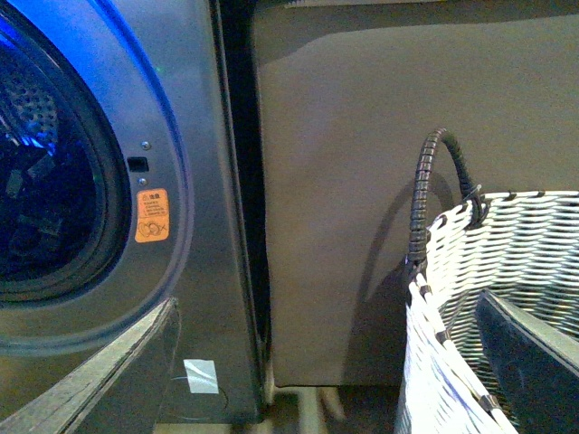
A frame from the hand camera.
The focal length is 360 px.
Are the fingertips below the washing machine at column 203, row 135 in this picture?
yes
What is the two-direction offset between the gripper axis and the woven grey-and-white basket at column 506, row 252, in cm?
22.9 centimetres to the right, 15.7 centimetres down
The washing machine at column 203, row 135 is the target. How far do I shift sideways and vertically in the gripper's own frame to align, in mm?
87 millimetres to the left, 26 millimetres down
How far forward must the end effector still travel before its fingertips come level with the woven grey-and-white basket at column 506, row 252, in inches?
9.8 inches
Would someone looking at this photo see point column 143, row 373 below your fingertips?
yes
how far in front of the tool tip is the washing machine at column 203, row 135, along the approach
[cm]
24.5 centimetres
